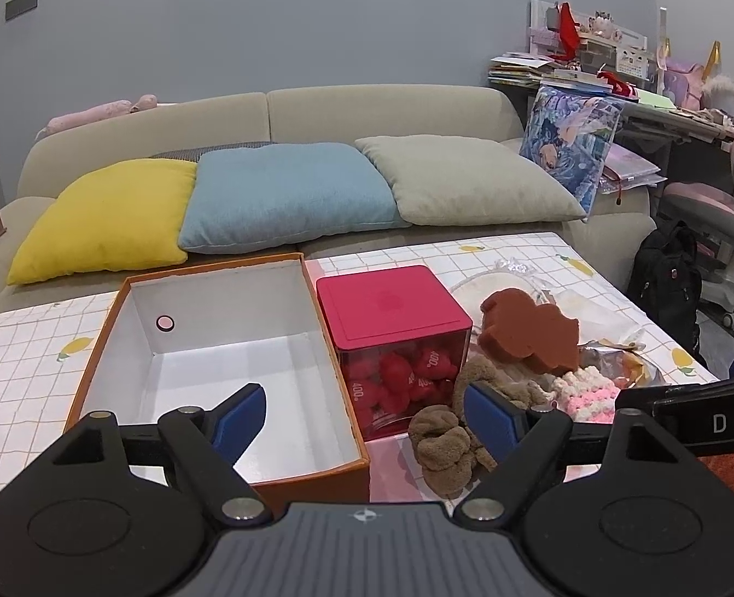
Out of pixel (639,108) and pixel (412,432), the one further from the camera is pixel (639,108).
Looking through the camera, pixel (405,301) is about 367 mm away.
Of the two, pixel (139,386) and pixel (663,290), the farther is pixel (663,290).
Measured from the camera, the farther of pixel (43,358) and pixel (650,101) is pixel (650,101).
The real-world distance between pixel (663,290) and pixel (43,358) is approximately 1289 mm.
